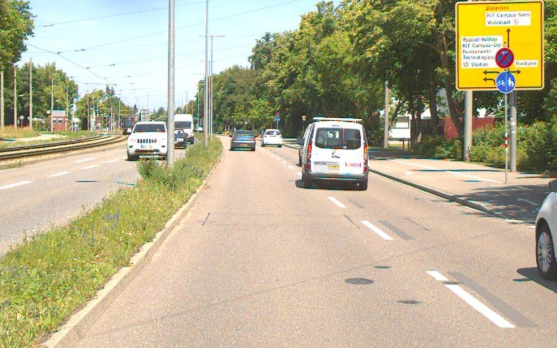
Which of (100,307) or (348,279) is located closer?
(100,307)

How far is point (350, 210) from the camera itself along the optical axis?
17.6m

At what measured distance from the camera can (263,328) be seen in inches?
278

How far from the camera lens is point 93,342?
6635 millimetres

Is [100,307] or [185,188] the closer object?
[100,307]

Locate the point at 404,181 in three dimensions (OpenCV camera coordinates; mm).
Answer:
(3863, 220, 28540)

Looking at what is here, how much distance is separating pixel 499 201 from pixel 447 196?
8.86 feet

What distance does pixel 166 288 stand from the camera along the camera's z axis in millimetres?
8738

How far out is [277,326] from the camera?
23.7ft

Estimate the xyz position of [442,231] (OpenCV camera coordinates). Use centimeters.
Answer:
(253, 84, 1439)

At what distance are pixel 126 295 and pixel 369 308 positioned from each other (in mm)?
2146

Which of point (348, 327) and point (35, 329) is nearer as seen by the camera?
point (35, 329)

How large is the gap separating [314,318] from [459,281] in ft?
8.12

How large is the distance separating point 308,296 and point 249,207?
9513 millimetres

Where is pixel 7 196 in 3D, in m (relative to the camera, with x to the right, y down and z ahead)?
(-5.72, 0.45, 19.80)

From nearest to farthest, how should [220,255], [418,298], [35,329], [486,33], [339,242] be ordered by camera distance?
[35,329], [418,298], [220,255], [339,242], [486,33]

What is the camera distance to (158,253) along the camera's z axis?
11178 mm

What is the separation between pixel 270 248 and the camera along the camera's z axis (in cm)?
1170

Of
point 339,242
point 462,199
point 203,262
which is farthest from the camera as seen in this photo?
point 462,199

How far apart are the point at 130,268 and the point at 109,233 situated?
2534 mm

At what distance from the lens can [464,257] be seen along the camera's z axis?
36.3 ft

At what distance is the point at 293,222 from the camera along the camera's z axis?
15.0 m

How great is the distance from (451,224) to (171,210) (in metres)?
4.62
